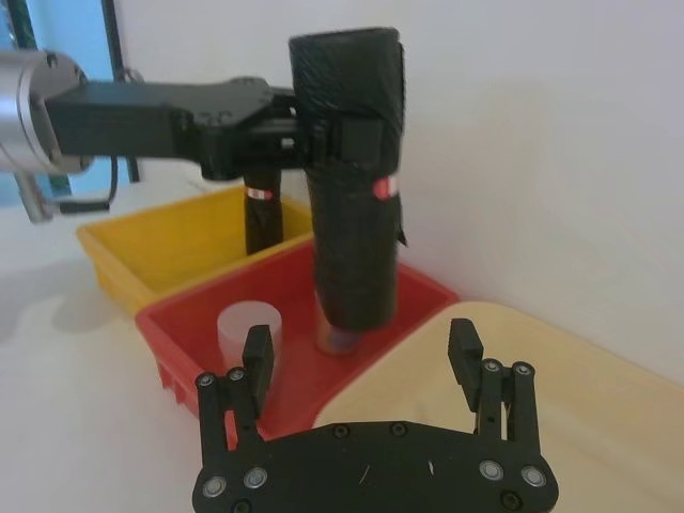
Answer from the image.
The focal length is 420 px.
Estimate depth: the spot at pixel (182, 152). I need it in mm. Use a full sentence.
From where the picture was taken, the spot at pixel (182, 152) is about 198 millimeters away.
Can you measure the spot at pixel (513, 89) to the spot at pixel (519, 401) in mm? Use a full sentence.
As the crow flies, the spot at pixel (513, 89) to the spot at pixel (519, 401) is 276 millimeters.
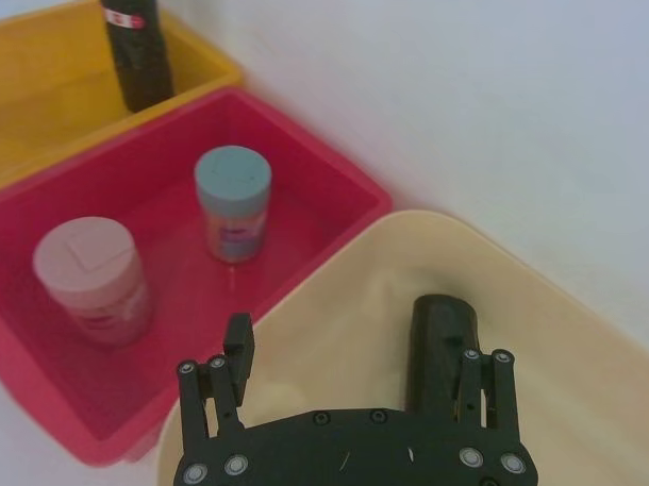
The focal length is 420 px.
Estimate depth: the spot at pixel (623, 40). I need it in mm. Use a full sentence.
From where the picture was taken, the spot at pixel (623, 40) is about 182 millimeters away.
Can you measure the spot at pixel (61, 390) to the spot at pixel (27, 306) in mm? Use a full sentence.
As the crow flies, the spot at pixel (61, 390) to the spot at pixel (27, 306) is 113 millimeters.
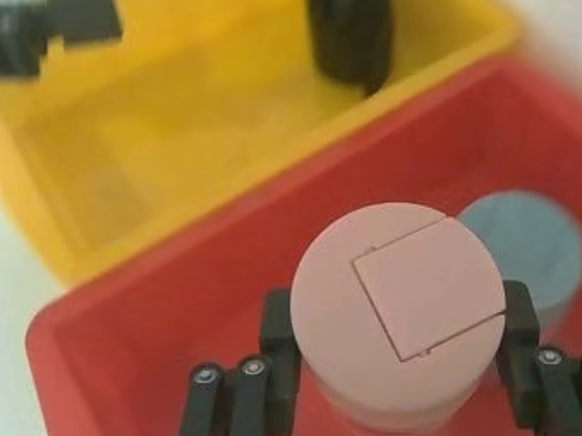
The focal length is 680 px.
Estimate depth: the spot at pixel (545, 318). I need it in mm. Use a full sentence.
From where the picture was taken, the spot at pixel (545, 318) is about 226 millimeters away.
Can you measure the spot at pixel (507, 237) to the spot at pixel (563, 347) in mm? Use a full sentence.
As the crow flies, the spot at pixel (507, 237) to the spot at pixel (563, 347) is 86 millimeters.
